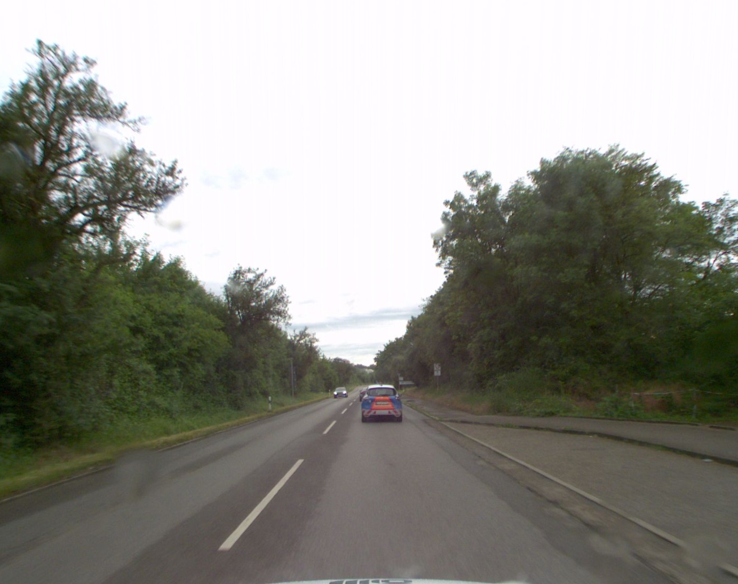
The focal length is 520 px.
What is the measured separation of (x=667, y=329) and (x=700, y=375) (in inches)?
84.7

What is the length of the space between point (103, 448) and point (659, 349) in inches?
813

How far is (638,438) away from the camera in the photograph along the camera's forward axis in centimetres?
1111

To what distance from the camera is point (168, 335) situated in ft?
87.9

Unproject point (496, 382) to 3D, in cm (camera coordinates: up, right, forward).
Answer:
(-460, 655, 2625)

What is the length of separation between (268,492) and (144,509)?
5.48 ft

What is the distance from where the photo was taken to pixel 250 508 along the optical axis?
6.16 meters

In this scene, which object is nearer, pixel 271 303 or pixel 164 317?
pixel 164 317

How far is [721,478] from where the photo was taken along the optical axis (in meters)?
7.21

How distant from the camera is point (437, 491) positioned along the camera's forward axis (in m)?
7.03

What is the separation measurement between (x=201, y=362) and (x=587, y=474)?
26.8m

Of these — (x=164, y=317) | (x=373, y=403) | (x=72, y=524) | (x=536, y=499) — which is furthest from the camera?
(x=164, y=317)

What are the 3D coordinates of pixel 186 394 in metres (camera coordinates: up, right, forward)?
(-5.20, -9.36, 25.96)

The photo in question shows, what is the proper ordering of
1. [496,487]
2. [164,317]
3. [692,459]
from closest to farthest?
[496,487] < [692,459] < [164,317]

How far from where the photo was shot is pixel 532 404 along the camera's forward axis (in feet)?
64.5

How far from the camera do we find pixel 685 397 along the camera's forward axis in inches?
753

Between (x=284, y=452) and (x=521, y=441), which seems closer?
(x=284, y=452)

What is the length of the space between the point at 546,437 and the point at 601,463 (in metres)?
4.29

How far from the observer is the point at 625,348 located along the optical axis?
21.7 meters

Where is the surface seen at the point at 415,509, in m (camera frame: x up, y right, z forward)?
(-2.62, 0.58, 6.01)

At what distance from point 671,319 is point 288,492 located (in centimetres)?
2003

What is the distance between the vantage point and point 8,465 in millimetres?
10762

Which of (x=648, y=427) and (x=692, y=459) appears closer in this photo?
(x=692, y=459)
